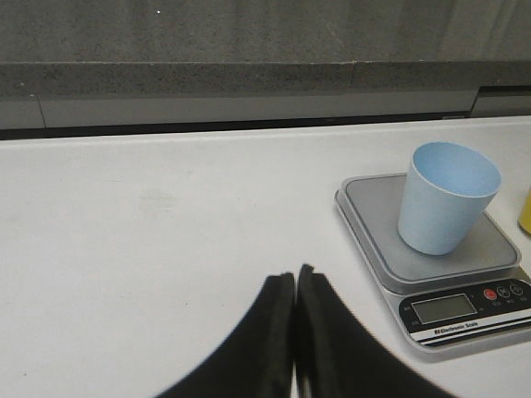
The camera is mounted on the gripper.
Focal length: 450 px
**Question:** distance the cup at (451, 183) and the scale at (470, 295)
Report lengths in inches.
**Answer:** The distance is about 4.0 in.

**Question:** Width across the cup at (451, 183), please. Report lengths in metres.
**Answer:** Just about 0.066 m.

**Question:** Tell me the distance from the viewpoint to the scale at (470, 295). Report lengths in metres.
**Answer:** I'd say 0.405 m.

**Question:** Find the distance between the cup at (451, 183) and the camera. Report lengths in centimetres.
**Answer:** Around 42.2 cm.

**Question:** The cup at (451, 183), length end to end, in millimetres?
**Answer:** close to 101 mm

